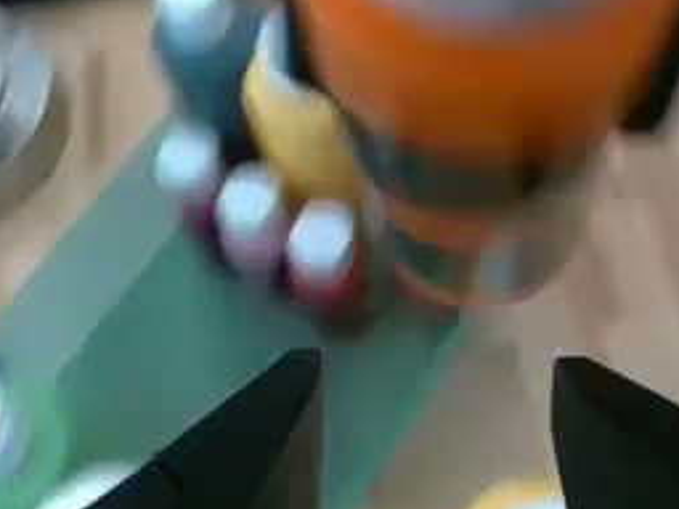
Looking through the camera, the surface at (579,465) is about 9.5 cm away.
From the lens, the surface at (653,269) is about 44.9 cm away.
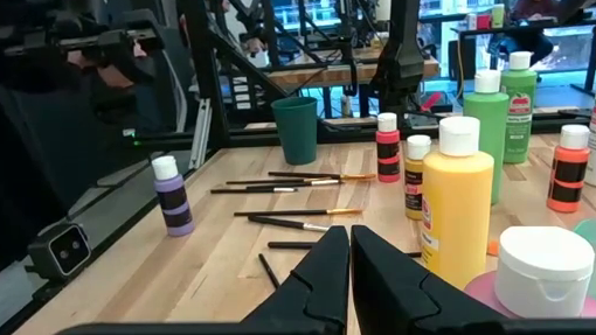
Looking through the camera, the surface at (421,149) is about 42.5 cm away.
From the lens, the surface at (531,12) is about 343.8 cm away.
